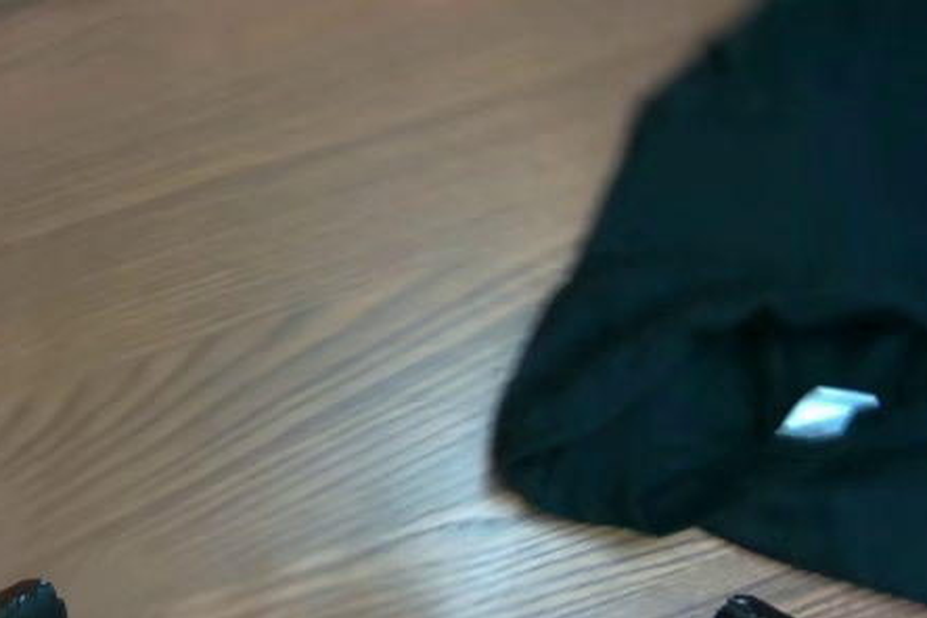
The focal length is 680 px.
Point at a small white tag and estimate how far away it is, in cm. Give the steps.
Location: (829, 407)
Opposite edges: (827, 386), (827, 438)
Size in pixels = 438 - 386 = 52 px
True size ~ 2.4 cm
Depth = focal length * true size / size in pixels = 680 * 2.4 / 52 = 31.4 cm
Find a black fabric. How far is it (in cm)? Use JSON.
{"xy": [823, 244], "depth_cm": 35.1}
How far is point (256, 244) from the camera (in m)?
0.359
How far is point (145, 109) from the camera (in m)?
0.390
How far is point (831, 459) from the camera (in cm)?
30.9
